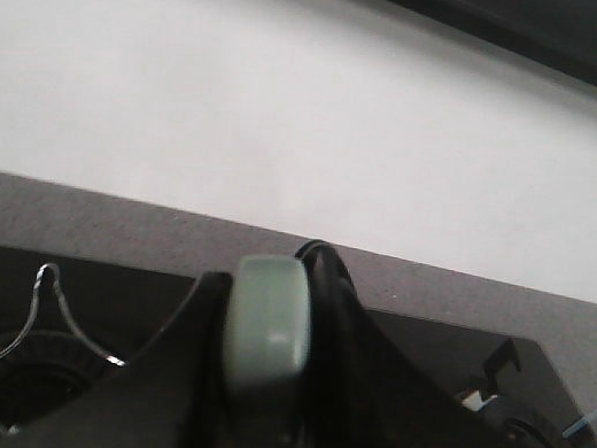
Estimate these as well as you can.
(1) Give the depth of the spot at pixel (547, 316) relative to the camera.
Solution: 0.808 meters
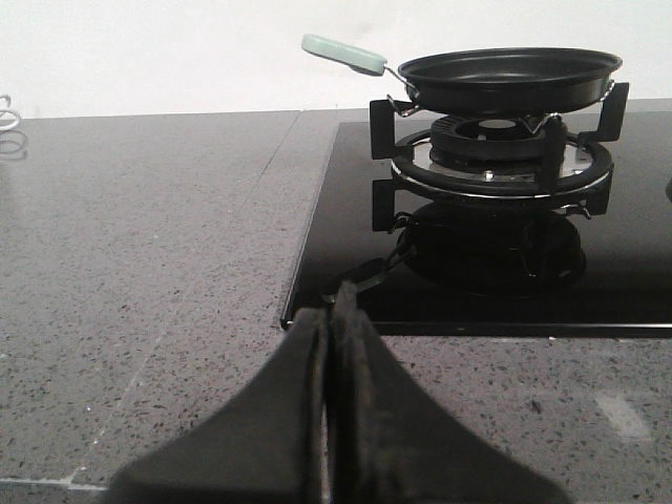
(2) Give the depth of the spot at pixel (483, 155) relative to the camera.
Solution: 0.394 meters
